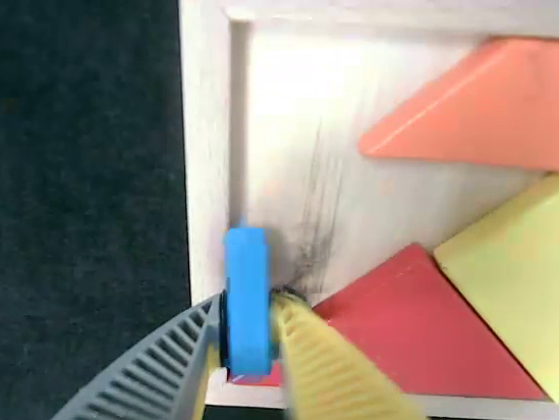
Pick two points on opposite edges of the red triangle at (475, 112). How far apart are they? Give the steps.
Physical size ≈ 2.3 cm
Edges: (473, 161), (480, 46)
Size in pixels = √((480 − 473)² + (161 − 46)²) = 115 px
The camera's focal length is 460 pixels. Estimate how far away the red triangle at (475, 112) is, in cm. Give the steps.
Distance from the camera = focal length × physical size ÷ size in pixels = 460 × 2.3 ÷ 115 = 9.2 cm
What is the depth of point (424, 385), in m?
0.137
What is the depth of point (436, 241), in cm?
11.6
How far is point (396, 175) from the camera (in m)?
0.107
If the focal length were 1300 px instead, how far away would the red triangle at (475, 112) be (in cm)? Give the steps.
Distance from the camera = focal length × physical size ÷ size in pixels = 1300 × 2.3 ÷ 115 = 26.0 cm
